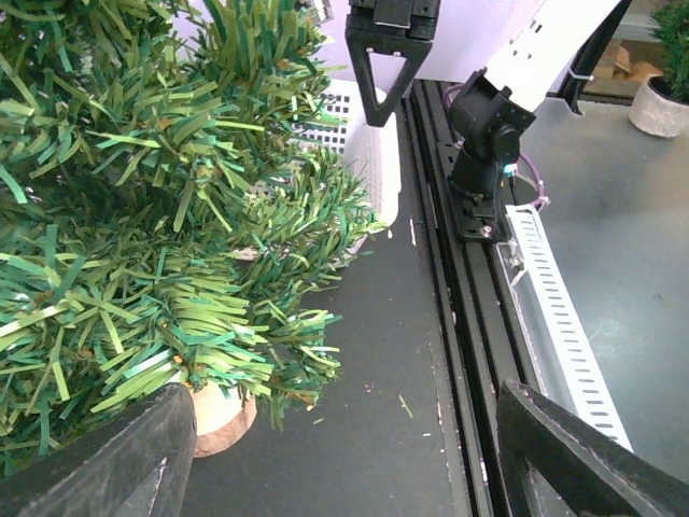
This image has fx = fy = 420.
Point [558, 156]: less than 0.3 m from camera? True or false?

false

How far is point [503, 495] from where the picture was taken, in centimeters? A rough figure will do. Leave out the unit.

35

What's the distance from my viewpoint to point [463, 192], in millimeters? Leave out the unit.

557

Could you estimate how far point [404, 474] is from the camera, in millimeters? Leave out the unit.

346

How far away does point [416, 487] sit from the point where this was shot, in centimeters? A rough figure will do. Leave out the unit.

34

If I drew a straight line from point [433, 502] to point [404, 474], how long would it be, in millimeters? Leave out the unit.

30

